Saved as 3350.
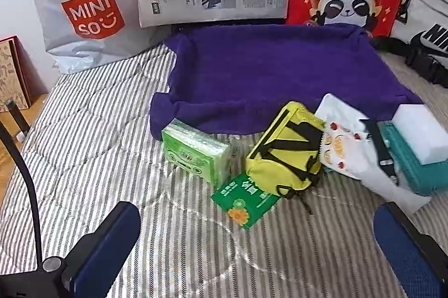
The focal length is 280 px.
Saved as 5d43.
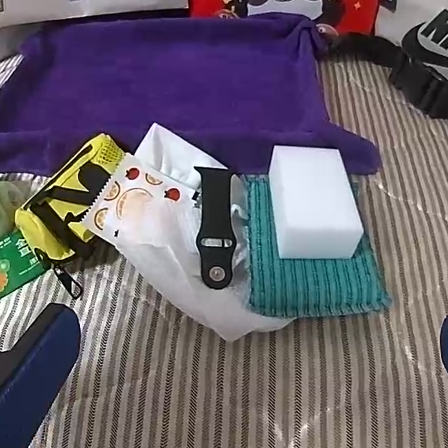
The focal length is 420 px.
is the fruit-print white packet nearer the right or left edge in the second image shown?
left

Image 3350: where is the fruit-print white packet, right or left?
right

